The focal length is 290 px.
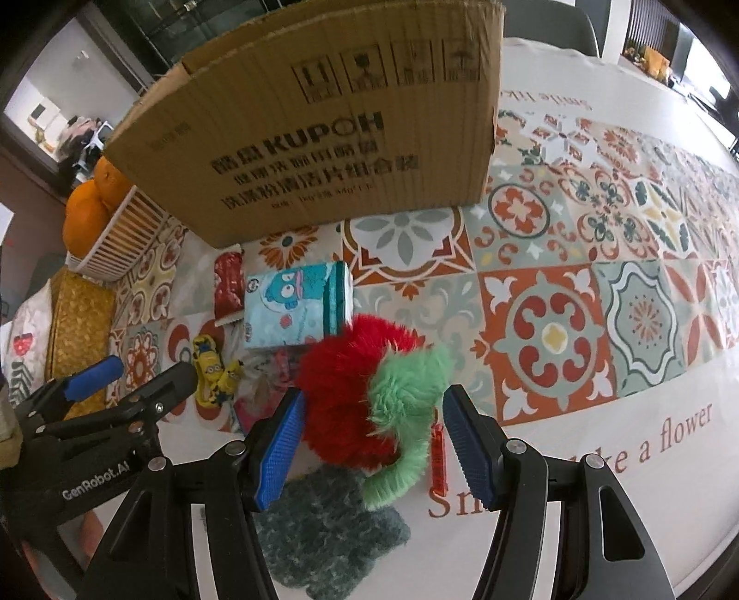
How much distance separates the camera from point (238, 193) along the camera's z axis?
0.160 m

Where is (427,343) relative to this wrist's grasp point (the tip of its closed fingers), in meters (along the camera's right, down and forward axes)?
(0.031, -0.021, 0.043)

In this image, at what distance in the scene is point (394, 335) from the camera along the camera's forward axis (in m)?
0.127

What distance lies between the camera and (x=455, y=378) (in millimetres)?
163

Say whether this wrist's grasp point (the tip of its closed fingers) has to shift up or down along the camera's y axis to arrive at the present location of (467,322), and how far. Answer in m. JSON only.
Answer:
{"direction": "up", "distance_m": 0.034}

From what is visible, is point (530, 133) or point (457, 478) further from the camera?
point (530, 133)

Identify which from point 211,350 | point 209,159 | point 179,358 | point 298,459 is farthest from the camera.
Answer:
point 179,358

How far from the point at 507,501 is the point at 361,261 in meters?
0.170

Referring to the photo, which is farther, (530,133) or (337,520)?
(530,133)

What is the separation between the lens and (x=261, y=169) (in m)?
0.144

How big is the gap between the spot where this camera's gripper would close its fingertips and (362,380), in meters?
0.021

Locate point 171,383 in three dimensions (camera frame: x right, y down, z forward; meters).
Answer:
(-0.098, 0.031, 0.109)

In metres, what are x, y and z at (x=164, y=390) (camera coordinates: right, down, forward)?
(-0.098, 0.034, 0.103)

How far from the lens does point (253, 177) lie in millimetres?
148

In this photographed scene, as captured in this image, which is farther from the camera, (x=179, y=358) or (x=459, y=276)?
(x=179, y=358)

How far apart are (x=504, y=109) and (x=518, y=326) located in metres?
0.239

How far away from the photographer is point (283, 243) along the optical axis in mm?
216

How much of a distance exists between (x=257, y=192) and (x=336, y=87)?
9.2cm

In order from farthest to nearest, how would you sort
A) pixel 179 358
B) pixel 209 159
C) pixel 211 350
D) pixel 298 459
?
1. pixel 179 358
2. pixel 211 350
3. pixel 298 459
4. pixel 209 159

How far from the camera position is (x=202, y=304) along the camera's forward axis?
21.8 centimetres

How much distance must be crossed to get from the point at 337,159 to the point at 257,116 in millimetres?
53

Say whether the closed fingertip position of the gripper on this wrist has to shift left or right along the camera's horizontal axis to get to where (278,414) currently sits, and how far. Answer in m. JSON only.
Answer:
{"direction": "left", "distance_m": 0.036}

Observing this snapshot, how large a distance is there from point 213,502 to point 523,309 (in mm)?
184

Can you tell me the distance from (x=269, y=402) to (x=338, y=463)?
2.27 inches

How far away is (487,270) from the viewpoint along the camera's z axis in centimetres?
17.7

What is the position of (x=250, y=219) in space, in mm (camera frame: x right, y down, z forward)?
(-93, -74, 190)

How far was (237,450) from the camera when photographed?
0.240ft
